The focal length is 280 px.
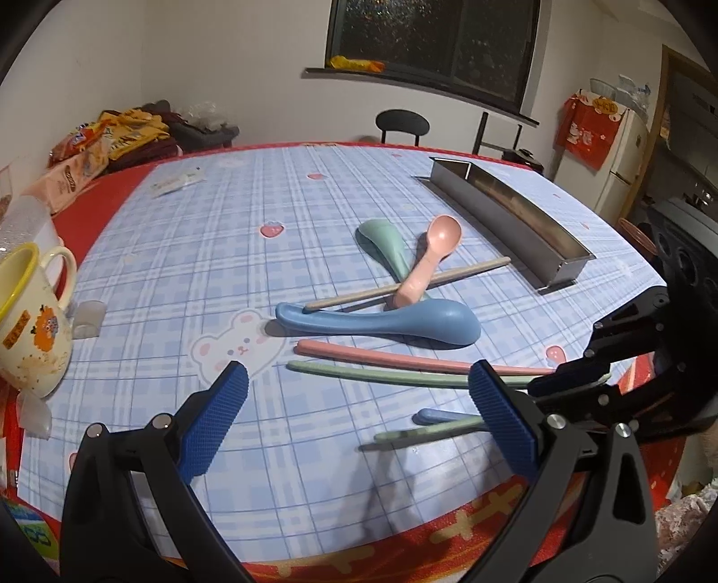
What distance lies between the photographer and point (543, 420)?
2.54 inches

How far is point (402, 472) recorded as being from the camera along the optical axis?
0.120 m

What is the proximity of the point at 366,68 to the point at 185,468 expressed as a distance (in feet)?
4.596

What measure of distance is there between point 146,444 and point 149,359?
0.124 meters

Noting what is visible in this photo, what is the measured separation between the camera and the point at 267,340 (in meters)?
0.172

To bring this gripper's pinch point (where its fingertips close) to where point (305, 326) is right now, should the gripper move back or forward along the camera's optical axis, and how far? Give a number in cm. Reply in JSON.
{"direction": "forward", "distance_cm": 4.4}

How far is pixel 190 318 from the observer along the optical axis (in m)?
0.174

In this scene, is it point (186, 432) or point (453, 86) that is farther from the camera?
point (453, 86)

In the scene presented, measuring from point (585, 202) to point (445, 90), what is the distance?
1.240 meters

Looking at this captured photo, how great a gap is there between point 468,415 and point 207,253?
249 millimetres

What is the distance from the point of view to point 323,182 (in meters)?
0.369

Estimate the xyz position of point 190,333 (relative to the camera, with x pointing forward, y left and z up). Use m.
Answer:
(0.165, 0.117, -0.032)

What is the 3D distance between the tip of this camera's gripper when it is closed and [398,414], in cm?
4.6

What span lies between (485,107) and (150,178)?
1.688 m

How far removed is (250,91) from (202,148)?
403mm

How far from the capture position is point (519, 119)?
4.461 feet

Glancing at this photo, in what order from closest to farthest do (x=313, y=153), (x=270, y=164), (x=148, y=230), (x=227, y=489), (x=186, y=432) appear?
(x=186, y=432)
(x=227, y=489)
(x=148, y=230)
(x=270, y=164)
(x=313, y=153)

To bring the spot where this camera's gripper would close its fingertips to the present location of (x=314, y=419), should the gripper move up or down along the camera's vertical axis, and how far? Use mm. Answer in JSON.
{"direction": "down", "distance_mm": 37}

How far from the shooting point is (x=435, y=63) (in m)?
1.118

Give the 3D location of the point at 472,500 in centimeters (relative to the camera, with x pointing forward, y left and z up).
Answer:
(10.7, -6.1, -11.5)

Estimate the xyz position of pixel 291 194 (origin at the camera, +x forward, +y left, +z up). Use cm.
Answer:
(33.2, 8.5, 11.9)

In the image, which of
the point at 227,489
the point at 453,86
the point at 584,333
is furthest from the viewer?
the point at 453,86

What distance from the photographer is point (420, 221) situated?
0.315 m

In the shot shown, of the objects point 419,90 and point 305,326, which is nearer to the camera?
point 305,326

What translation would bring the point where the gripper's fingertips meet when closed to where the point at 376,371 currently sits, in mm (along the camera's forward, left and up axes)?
(32, -11, -16)

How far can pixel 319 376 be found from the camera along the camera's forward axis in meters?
0.158

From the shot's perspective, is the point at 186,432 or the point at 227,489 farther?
the point at 227,489
